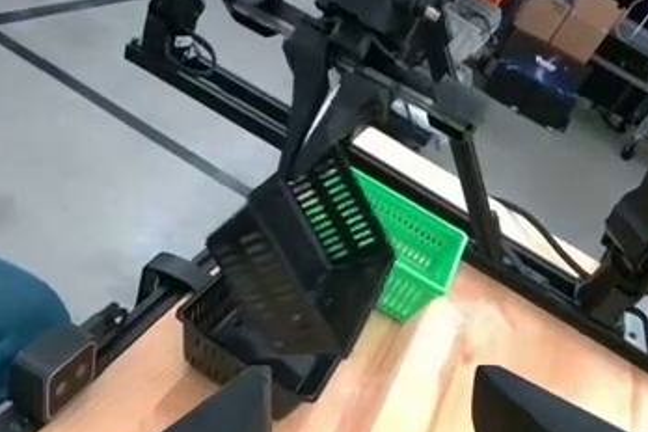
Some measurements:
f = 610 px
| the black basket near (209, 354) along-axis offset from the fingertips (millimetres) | 273 |
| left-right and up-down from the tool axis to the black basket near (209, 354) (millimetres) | left 81 and down 133 |
